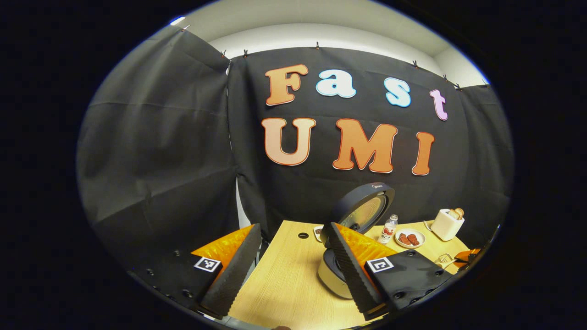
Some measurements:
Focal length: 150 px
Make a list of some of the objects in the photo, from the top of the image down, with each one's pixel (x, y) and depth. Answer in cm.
brown letter: [279, 79]; 77.8 cm
blue letter: [341, 85]; 70.7 cm
blue letter: [398, 90]; 61.5 cm
brown letter: [273, 127]; 86.4 cm
brown letter: [353, 139]; 74.4 cm
clear plastic bottle: [389, 230]; 52.3 cm

